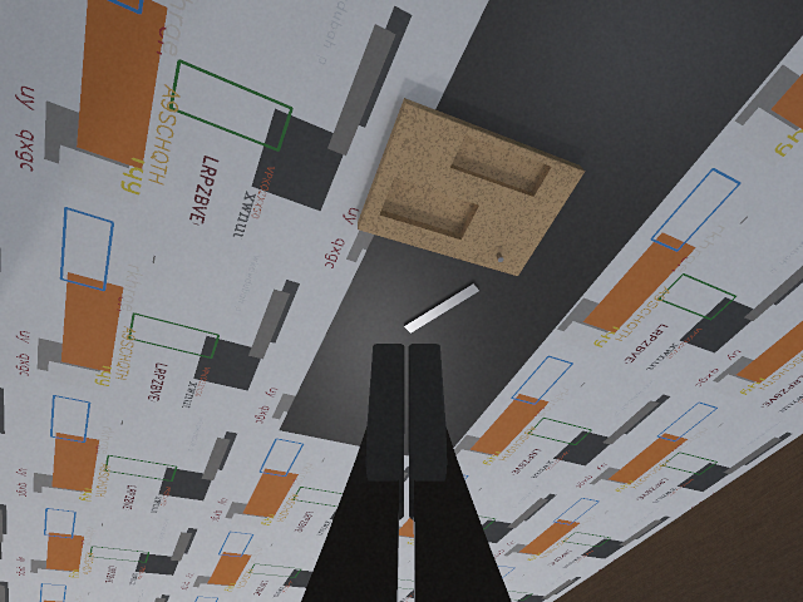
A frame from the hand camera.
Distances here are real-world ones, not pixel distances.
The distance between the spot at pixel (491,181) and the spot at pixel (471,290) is 11 centimetres.
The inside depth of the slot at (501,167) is 1 centimetre.
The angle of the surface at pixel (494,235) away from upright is 90°.
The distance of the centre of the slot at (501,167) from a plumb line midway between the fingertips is 12 centimetres.
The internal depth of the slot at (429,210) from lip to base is 1 centimetre.
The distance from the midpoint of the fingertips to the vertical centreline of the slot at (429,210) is 11 centimetres.
